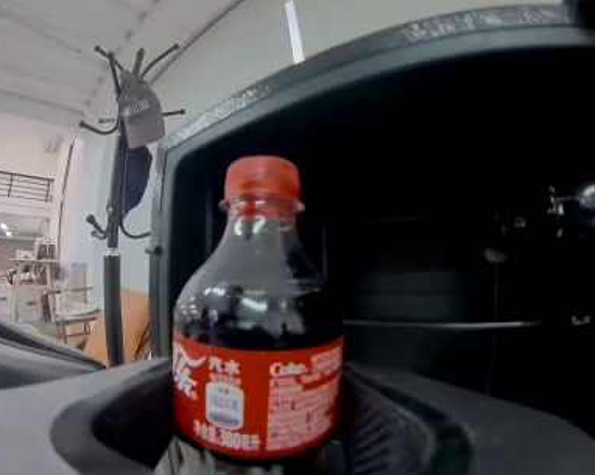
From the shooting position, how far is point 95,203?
4.865ft

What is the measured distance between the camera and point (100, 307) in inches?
45.76

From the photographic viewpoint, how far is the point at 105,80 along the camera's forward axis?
167.5 centimetres

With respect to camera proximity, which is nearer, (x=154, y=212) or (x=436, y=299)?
(x=154, y=212)

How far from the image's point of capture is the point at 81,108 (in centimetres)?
196.3

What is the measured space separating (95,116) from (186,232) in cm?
304.2

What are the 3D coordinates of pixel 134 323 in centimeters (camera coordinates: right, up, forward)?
(-66.7, -35.9, 79.4)

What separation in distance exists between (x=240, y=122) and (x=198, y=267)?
0.13m

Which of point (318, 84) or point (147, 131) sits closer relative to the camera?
point (318, 84)

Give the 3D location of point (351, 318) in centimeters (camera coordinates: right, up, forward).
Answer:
(10.0, -14.5, 41.5)

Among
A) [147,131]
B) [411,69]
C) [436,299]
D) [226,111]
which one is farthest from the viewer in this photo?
[147,131]

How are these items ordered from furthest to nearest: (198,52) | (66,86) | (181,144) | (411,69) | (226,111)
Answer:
1. (66,86)
2. (198,52)
3. (181,144)
4. (226,111)
5. (411,69)

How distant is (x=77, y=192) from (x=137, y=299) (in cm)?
238.5

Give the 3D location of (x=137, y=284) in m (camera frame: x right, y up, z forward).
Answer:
(-1.066, -0.315, 1.336)

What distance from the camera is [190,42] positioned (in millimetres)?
1326

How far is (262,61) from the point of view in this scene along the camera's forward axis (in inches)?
36.98

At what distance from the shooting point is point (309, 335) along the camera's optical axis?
62 mm

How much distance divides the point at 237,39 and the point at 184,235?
4.621ft

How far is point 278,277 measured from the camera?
0.07 metres

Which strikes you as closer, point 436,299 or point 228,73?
point 436,299

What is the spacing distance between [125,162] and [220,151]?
62.0cm

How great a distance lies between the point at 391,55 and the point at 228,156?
0.448ft

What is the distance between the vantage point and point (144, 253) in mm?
1313
